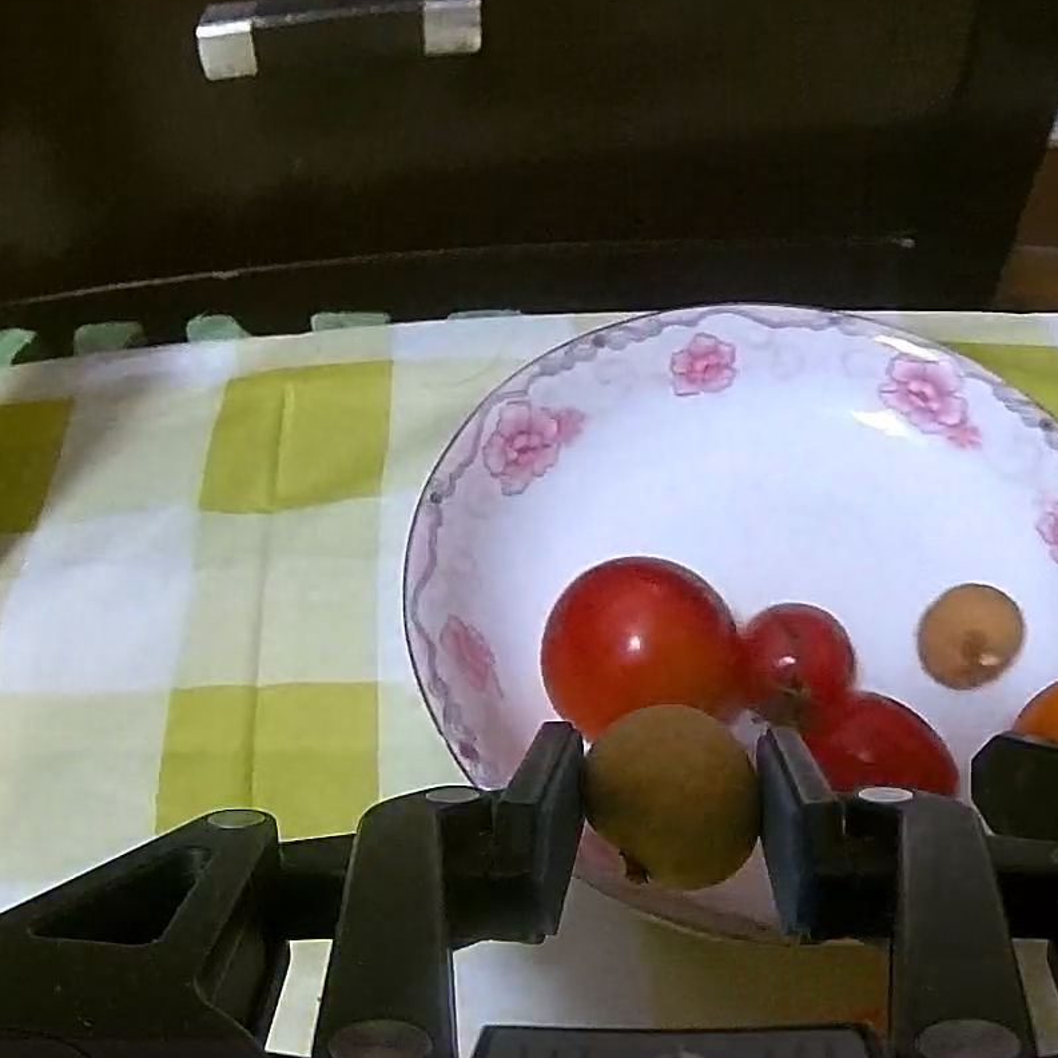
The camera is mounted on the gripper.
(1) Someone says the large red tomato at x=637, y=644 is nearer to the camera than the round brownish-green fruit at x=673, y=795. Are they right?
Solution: No
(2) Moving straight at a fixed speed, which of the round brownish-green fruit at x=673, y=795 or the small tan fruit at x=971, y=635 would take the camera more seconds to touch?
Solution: The small tan fruit
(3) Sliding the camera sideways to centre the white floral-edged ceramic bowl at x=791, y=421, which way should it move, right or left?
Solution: Right
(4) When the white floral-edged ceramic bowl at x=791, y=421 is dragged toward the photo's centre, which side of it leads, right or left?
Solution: Left
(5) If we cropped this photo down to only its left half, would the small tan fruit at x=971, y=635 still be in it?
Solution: No
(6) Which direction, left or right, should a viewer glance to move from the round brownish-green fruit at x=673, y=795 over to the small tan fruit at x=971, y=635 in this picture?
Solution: Right
